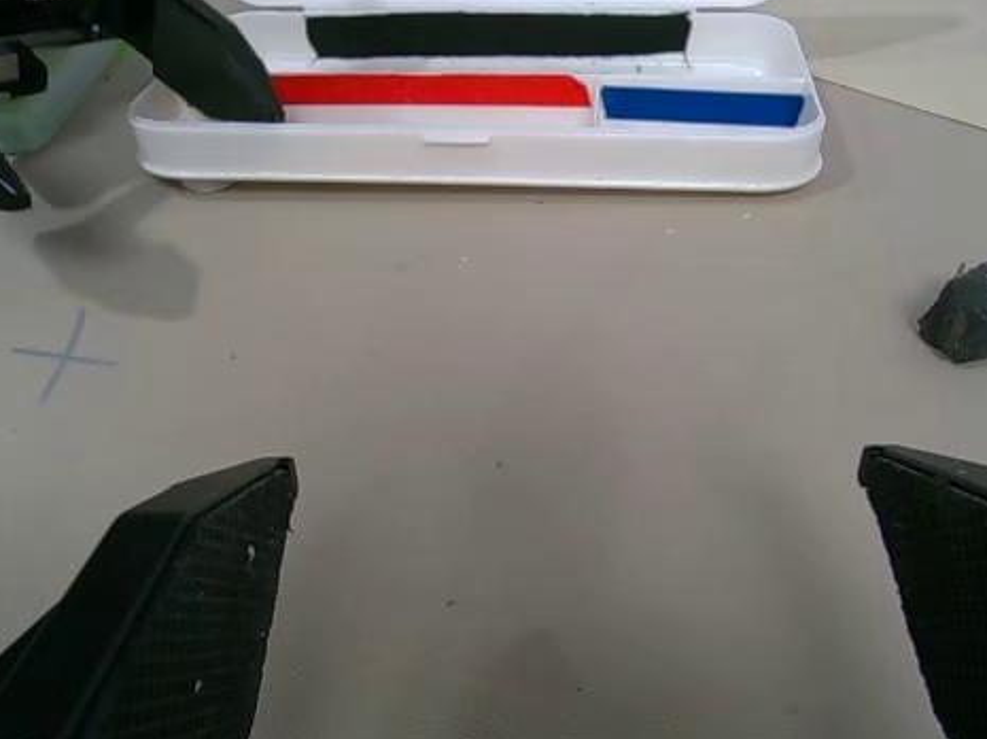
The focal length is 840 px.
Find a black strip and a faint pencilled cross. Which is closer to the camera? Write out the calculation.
Black strip: pixel (364, 35), depth ≈ 27.5 cm
Faint pencilled cross: pixel (66, 355), depth ≈ 19.3 cm
Compare the depths: 19.3 < 27.5
Closer: faint pencilled cross
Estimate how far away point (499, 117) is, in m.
0.252
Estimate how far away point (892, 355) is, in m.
0.184
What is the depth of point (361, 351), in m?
0.191
